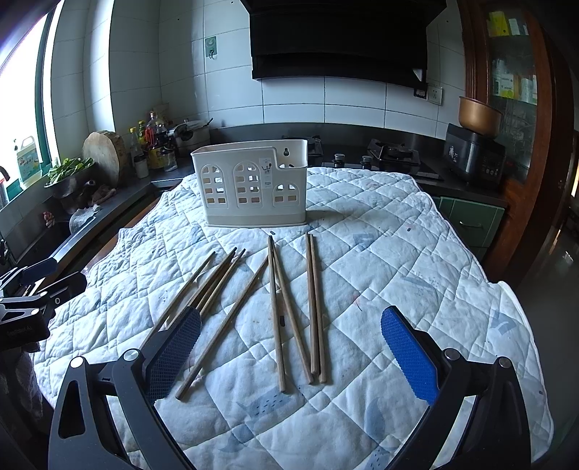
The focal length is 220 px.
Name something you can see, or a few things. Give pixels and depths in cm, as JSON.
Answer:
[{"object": "white quilted cloth", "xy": [398, 253], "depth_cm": 32.3}]

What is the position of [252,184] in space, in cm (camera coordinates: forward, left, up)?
(35.0, 5.9, 10.0)

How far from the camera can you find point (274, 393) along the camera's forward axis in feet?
0.555

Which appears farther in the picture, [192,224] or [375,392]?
[192,224]

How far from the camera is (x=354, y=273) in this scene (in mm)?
295

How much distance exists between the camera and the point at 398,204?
46.0 cm

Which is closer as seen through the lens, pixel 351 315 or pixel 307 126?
pixel 351 315

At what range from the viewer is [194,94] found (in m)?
0.983

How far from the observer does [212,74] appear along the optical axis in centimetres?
91.0

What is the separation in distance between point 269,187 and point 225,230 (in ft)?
0.370

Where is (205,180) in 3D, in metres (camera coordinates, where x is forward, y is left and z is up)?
(0.351, 0.143, 0.112)

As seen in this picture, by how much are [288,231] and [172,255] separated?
20.6 centimetres

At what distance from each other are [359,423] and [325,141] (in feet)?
3.886

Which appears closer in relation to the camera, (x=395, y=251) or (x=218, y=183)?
(x=395, y=251)

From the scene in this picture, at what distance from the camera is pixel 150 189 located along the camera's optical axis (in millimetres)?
774

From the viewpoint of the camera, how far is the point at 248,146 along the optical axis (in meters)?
0.365

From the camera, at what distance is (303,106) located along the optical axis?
1.002 m

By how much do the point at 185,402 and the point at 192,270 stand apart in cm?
19.4
